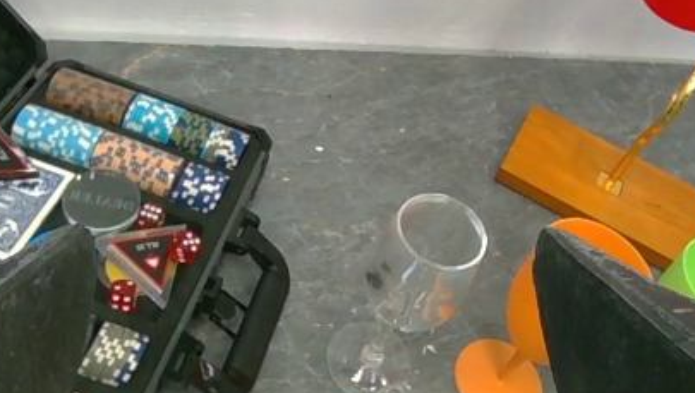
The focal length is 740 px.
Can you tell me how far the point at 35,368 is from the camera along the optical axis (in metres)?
0.115

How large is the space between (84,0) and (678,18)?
1.910ft

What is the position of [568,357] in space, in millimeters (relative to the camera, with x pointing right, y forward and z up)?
(38, 131, -28)

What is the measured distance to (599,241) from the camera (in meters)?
0.516

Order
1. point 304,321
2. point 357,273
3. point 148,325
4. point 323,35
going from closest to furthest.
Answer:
1. point 148,325
2. point 304,321
3. point 357,273
4. point 323,35

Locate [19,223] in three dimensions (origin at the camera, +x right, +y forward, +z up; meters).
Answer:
(-0.236, 0.528, -0.020)

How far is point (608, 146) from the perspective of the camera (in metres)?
0.803

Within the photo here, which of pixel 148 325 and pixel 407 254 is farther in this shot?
pixel 148 325

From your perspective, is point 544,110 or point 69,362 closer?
point 69,362

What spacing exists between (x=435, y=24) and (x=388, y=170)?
0.235m

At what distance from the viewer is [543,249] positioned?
14.5 centimetres

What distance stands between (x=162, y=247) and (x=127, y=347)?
9.0cm

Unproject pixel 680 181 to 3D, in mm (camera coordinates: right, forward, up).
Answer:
(354, 795, 17)

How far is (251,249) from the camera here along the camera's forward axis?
1.939ft

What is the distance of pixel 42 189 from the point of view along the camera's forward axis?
21.66 inches

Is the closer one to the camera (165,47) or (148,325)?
(148,325)

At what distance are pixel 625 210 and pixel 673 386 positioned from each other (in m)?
0.696

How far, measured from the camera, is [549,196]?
73.7cm

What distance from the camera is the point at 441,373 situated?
0.604 metres

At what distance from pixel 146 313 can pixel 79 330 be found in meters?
0.401

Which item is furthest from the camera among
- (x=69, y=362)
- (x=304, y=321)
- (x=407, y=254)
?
(x=304, y=321)

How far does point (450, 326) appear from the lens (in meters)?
0.634

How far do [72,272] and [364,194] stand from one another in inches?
22.59
